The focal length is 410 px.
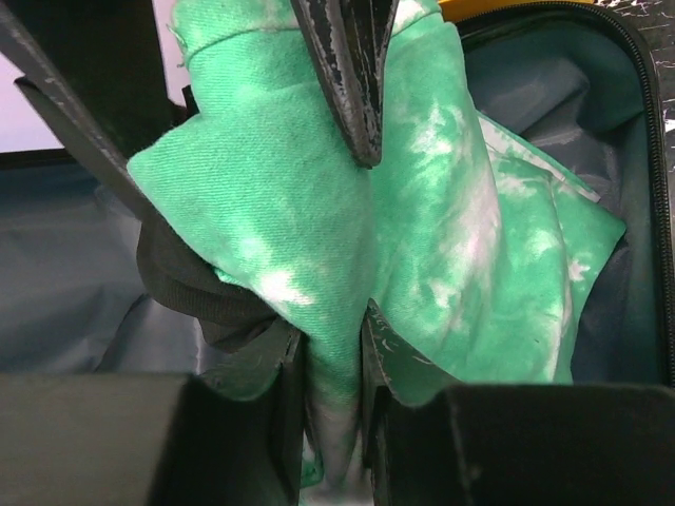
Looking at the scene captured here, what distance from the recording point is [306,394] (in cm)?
11.5

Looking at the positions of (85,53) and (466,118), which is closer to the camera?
(85,53)

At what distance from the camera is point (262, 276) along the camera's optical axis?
4.02 inches

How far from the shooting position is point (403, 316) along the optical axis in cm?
16.7

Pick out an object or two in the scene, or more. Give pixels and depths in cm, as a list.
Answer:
- green cloth [265,179]: 9.8 cm

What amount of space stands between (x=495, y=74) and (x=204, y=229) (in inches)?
9.78

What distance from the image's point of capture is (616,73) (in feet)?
0.706

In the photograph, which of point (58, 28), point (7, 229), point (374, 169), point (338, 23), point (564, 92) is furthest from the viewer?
point (7, 229)

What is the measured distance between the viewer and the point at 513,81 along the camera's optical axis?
0.273m

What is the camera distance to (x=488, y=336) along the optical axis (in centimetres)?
19.0

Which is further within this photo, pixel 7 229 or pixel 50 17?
pixel 7 229

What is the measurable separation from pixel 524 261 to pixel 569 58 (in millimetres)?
132

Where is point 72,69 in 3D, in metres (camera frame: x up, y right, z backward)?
(0.052, -0.074, -0.112)

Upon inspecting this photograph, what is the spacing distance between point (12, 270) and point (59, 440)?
0.498 meters

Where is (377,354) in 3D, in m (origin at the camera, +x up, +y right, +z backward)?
(-0.022, 0.009, -0.093)

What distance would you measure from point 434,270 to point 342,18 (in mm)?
110

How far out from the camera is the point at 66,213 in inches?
17.66

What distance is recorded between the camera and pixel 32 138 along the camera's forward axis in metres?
0.456
